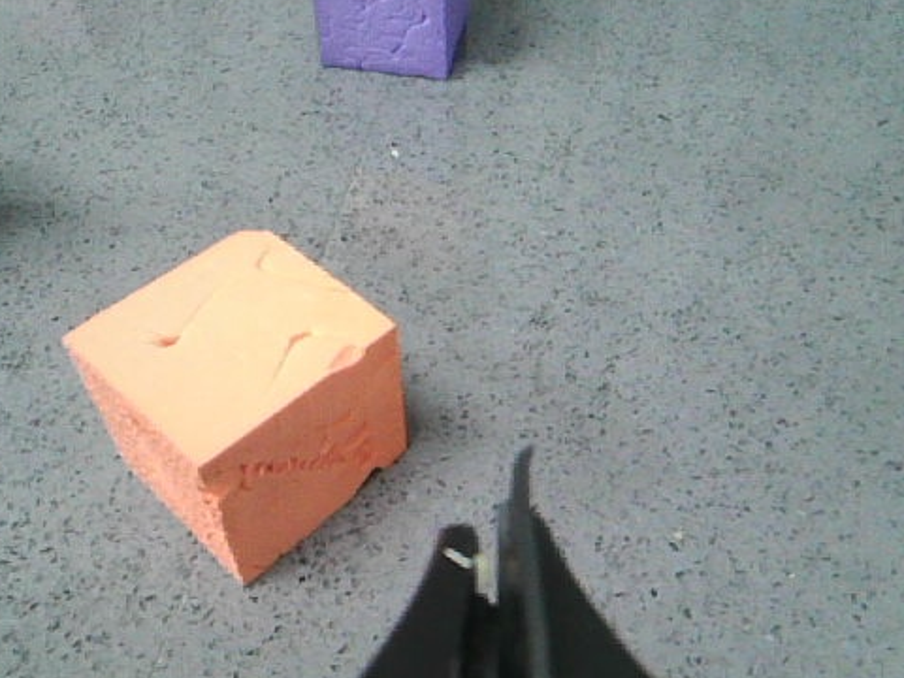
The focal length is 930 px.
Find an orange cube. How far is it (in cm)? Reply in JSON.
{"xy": [243, 375], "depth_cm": 23.3}
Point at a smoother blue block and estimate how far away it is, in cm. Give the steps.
Pixel: (390, 4)
Opposite edges: (314, 5), (465, 10)
Size in the image = sqrt((465 - 314)^2 + (10 - 5)^2) = 151 px
Actual size ≈ 6.8 cm
Depth = focal length * actual size / size in the image = 930 * 6.8 / 151 = 41.9 cm
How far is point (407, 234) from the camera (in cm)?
35.6
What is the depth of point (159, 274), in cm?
34.1
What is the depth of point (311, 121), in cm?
40.3
